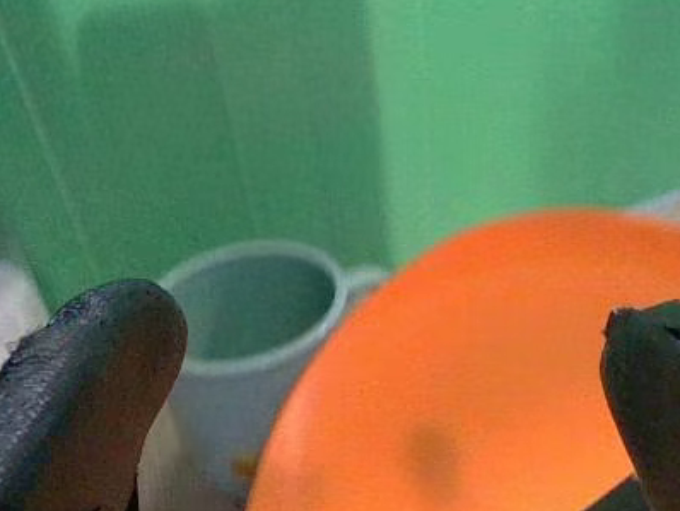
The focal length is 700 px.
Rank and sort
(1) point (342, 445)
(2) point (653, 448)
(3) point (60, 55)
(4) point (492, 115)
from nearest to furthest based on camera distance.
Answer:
(2) point (653, 448) < (1) point (342, 445) < (3) point (60, 55) < (4) point (492, 115)

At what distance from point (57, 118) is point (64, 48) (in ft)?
0.099

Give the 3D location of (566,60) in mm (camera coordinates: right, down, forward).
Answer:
(122, -105, 379)

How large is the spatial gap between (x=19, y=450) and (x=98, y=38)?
26.2cm

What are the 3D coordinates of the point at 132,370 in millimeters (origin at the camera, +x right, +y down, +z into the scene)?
(-25, 14, 84)

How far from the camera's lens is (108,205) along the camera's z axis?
32.5cm

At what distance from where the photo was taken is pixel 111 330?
0.081 metres

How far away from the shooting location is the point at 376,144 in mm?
362

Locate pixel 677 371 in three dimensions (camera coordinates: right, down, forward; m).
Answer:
(0.039, 0.014, 0.081)

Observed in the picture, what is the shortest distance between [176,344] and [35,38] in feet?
0.759

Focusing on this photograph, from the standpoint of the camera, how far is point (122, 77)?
301 mm

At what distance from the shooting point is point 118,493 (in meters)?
0.082

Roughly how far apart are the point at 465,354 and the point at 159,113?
174 millimetres

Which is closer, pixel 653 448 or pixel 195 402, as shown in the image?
pixel 653 448

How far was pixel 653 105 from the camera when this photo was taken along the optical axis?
0.418 metres

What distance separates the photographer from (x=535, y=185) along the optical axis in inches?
16.29

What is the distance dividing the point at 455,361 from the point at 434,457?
0.136 ft

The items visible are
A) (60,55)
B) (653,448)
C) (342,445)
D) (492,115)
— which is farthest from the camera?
(492,115)

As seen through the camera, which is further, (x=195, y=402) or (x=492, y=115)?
(x=492, y=115)

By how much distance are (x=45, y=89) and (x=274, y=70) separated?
100mm

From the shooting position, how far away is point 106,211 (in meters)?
0.326

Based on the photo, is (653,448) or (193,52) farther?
(193,52)

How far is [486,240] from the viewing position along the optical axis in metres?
0.291
